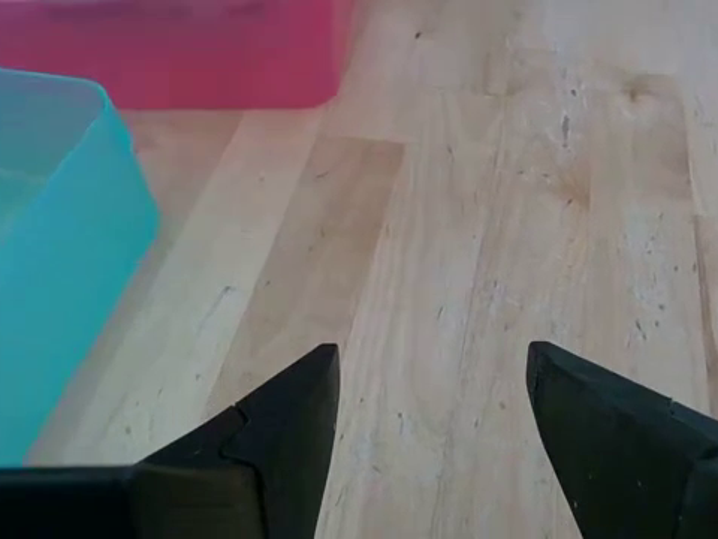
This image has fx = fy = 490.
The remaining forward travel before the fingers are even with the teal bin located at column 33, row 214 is 5.7 centimetres.
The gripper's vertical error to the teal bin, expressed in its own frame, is 2.0 centimetres up.
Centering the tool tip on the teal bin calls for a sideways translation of 12.6 centimetres to the left.
